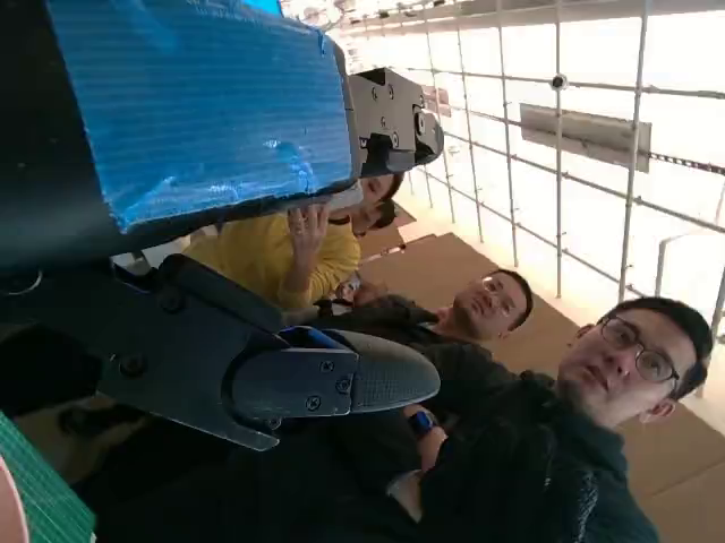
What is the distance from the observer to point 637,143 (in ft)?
8.844

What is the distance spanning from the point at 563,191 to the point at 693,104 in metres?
1.182

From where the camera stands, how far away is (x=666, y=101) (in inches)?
95.99

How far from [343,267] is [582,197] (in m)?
2.728

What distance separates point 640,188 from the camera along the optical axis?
2.804 meters

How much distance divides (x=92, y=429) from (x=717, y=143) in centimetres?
324.6

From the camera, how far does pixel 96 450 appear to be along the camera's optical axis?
1.694 m

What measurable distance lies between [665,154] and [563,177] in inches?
33.83

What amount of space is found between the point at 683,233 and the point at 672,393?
97.86 inches

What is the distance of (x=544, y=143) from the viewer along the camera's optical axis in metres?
3.439

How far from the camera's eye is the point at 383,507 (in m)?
0.632

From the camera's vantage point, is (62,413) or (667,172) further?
(667,172)

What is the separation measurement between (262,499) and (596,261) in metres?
3.379

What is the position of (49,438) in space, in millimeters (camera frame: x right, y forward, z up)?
(-1114, 1572, -587)

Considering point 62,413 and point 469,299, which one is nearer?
point 469,299

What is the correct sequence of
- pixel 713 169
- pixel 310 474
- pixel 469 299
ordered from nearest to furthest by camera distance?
pixel 310 474
pixel 469 299
pixel 713 169

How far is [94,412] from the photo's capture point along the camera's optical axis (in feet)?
5.908

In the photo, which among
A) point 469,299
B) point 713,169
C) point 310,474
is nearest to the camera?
point 310,474

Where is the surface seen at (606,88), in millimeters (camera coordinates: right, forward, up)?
(1531, 2743, 1160)

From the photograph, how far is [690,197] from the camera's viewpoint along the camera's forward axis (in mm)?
2530

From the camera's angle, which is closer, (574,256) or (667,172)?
(667,172)

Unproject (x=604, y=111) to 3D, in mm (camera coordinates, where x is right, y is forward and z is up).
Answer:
(1564, 2831, 1050)

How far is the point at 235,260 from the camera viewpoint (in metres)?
1.210
